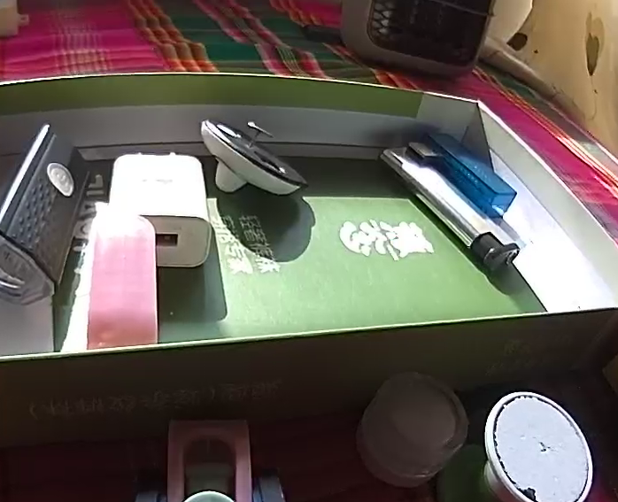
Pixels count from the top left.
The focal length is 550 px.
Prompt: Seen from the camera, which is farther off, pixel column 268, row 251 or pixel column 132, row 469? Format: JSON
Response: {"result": "pixel column 268, row 251"}

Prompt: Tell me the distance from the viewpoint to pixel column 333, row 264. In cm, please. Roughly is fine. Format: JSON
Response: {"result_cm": 20}

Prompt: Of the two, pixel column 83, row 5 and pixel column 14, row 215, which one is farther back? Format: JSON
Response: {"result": "pixel column 83, row 5"}

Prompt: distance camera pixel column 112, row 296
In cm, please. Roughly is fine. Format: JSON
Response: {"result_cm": 13}

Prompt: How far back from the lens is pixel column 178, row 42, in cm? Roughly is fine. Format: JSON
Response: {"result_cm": 35}

